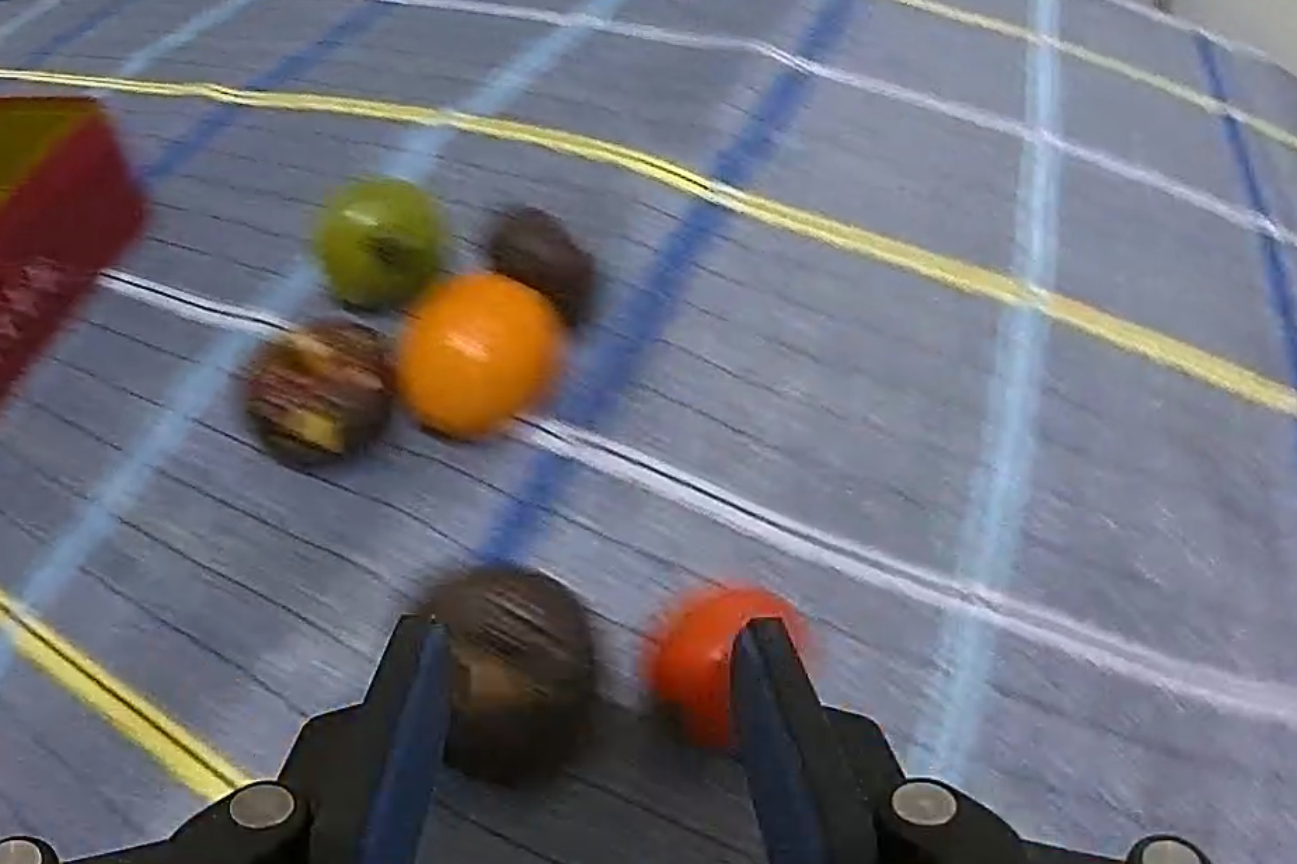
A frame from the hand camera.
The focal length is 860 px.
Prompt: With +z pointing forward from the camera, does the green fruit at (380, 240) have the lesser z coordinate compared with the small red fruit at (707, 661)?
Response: No

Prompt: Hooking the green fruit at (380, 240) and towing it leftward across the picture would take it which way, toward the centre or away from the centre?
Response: Away from the centre

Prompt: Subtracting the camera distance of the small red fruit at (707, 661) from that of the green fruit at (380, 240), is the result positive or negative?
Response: Positive

